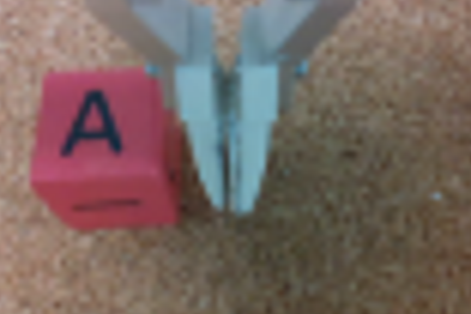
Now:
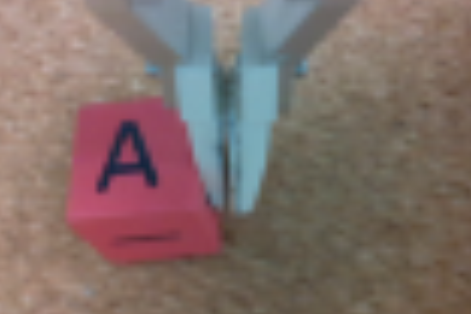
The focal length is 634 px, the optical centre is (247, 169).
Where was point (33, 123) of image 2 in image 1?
out of view
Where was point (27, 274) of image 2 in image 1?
out of view
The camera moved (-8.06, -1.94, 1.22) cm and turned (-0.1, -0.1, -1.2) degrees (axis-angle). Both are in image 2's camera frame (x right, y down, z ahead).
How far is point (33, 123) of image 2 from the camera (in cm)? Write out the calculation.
In image 1: out of view, so can't triangulate
Depth by eye ≈ 21.8 cm
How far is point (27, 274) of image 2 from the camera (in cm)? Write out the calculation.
In image 1: out of view, so can't triangulate
Depth by eye ≈ 19.3 cm
